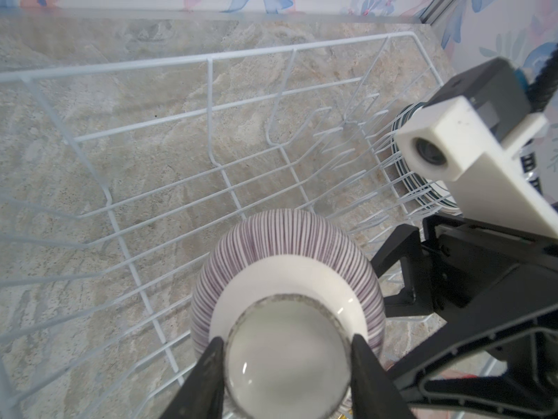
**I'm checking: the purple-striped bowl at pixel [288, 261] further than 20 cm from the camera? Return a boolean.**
false

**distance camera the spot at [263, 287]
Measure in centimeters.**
Its depth is about 9.6 cm.

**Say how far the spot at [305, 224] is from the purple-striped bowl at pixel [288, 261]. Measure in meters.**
I'd say 0.020 m.

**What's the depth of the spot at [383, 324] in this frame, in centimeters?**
11.1 cm.

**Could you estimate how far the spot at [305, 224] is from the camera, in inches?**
It's 4.4 in away.

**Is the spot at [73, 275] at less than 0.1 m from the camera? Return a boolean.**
false

